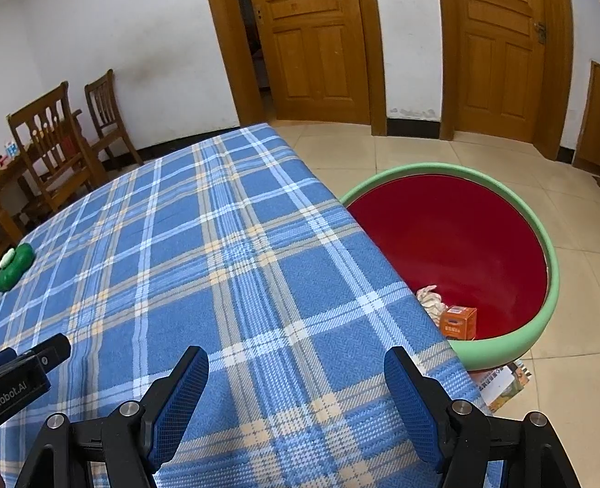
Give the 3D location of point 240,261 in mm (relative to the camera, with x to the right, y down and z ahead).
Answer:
(-44, 13, 206)

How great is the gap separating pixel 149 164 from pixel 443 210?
46.0 centimetres

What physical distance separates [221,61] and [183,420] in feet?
6.559

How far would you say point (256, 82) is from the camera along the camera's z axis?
1838 millimetres

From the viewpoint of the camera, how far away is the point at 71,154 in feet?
3.813

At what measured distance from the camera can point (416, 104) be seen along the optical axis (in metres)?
1.522

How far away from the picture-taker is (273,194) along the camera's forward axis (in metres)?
0.270

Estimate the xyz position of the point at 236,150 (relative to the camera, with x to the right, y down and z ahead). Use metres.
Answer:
(-0.088, -0.133, 0.380)

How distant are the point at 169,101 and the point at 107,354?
2158 mm

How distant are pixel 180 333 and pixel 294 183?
177mm

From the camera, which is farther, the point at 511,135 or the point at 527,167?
the point at 511,135

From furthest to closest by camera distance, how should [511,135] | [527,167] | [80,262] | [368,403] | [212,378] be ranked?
[511,135], [527,167], [80,262], [212,378], [368,403]

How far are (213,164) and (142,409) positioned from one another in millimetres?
340

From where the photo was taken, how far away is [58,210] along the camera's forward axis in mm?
1076

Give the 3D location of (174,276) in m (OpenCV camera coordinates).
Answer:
(-0.099, 0.024, 0.208)

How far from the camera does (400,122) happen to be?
162.1 cm

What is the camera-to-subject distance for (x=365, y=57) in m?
1.503

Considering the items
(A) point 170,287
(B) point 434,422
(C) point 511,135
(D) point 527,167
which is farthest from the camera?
(C) point 511,135

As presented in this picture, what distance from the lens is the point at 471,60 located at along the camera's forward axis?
1.352 metres

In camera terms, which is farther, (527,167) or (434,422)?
(527,167)

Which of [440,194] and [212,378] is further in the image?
[440,194]

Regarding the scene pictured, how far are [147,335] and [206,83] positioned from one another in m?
1.986

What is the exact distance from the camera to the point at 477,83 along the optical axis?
4.763 ft
